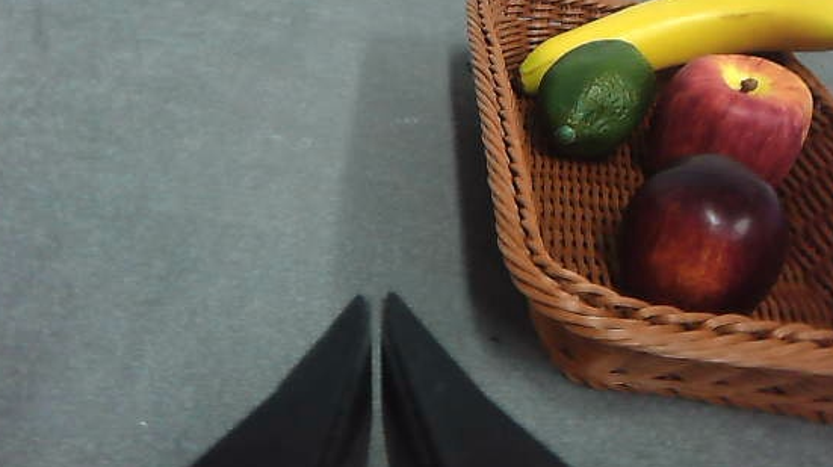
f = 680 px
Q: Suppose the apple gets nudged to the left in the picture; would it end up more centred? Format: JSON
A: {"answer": "yes"}
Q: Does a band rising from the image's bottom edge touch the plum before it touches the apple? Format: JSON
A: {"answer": "yes"}
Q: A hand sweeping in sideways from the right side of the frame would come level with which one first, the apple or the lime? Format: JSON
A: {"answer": "the apple"}
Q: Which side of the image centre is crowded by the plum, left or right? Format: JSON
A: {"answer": "right"}
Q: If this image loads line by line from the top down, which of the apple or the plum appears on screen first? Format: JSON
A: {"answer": "the apple"}
